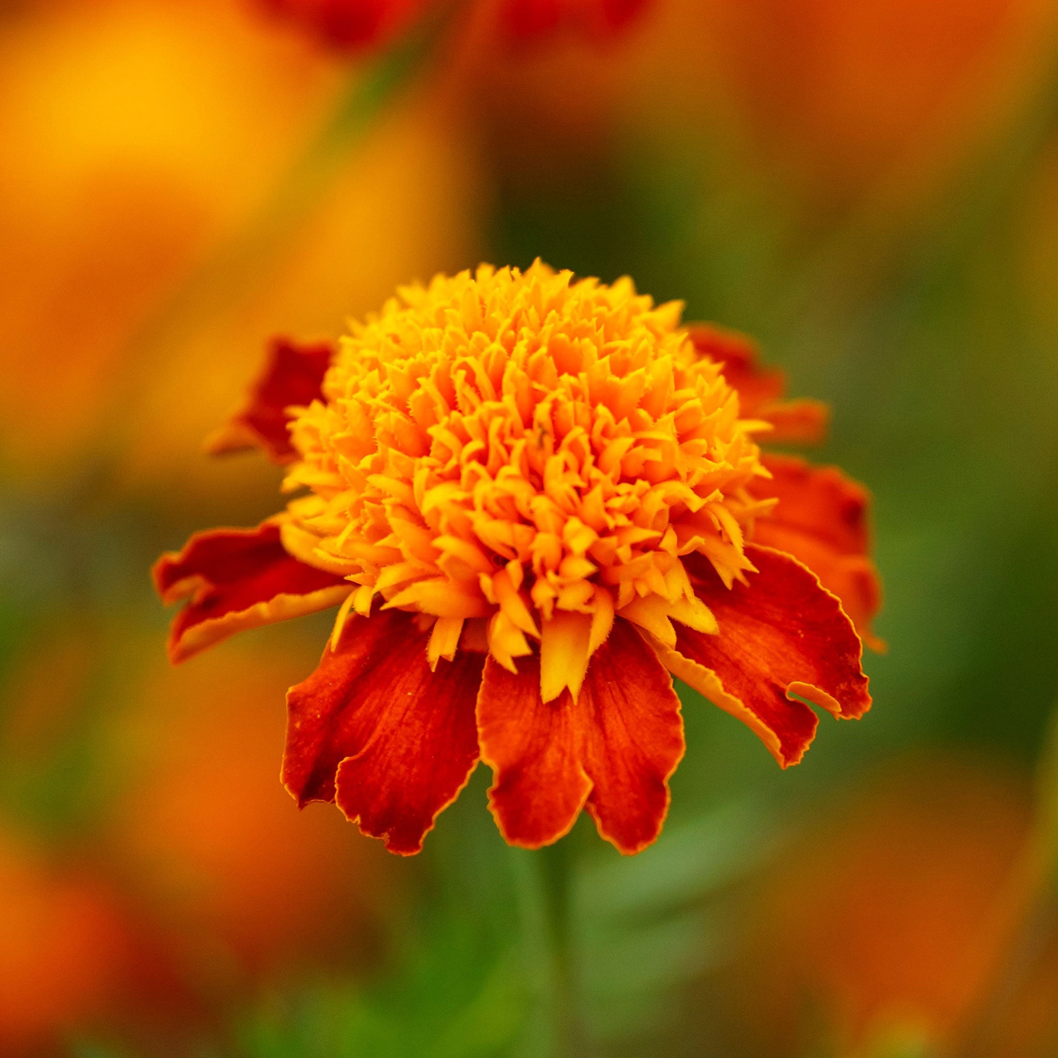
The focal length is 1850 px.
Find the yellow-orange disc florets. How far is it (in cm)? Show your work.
Position in the image: (524, 465)
Edges: (295, 444), (769, 502)
Size in pixels = √((769 − 295)² + (502 − 444)²) = 478 px
Actual size ≈ 2.9 cm
Depth = focal length × actual size ÷ size in pixels = 1850 × 2.9 ÷ 478 = 11.2 cm
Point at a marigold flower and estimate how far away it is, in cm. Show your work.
Position in the image: (535, 558)
Edges: (155, 568), (864, 553)
Size in pixels = √((864 − 155)² + (568 − 553)²) = 709 px
Actual size ≈ 4.3 cm
Depth = focal length × actual size ÷ size in pixels = 1850 × 4.3 ÷ 709 = 11.2 cm
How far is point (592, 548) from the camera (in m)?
0.109
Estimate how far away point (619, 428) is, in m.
0.112
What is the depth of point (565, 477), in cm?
11.0
